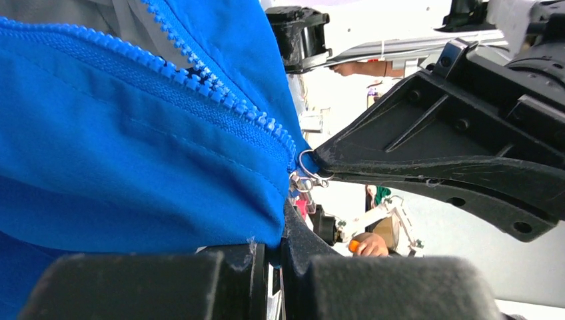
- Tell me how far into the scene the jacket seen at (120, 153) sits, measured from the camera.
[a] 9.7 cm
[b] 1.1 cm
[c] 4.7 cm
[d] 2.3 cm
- a
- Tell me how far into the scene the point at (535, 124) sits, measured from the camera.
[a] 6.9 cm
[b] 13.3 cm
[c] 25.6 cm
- b
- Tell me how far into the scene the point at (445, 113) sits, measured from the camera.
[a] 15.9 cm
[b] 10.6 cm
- a
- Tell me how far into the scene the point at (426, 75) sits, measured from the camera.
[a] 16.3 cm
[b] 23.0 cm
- a
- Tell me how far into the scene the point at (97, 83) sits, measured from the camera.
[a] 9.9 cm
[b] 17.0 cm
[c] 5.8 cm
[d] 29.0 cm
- a
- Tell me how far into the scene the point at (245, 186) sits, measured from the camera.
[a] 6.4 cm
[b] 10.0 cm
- b
